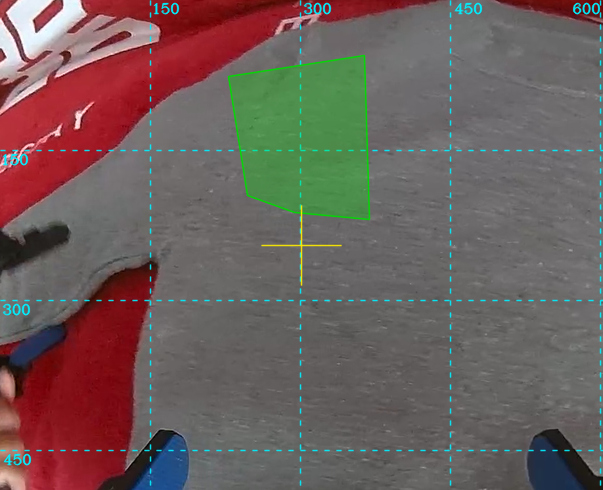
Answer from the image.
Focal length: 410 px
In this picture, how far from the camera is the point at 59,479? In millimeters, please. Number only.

233

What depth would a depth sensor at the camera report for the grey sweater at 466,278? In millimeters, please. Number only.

167

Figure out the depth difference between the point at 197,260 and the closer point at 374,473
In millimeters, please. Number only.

73

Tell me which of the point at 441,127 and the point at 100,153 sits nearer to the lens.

point at 441,127

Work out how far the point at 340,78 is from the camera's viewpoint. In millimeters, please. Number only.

237

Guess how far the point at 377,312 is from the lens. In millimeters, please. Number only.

174

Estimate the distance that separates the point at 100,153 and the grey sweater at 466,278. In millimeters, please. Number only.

321

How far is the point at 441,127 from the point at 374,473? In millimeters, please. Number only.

173

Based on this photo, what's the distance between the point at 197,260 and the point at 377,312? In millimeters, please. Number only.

103

